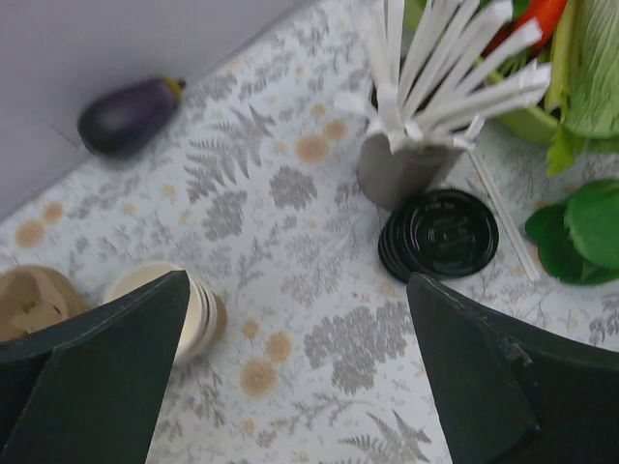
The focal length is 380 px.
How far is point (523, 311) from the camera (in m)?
0.42
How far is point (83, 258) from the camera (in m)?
0.48
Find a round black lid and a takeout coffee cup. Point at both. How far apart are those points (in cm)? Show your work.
Round black lid: at (450, 229), depth ~ 37.5 cm
Takeout coffee cup: at (207, 318), depth ~ 33.6 cm
Difference across the image ~ 24.4 cm
Depth difference = 37.5 - 33.6 = 3.9 cm
Straight-line distance = sqrt(difference across the image**2 + depth difference**2) = sqrt(24.4**2 + 3.9**2) = 24.7 cm
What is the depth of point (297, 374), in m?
0.42
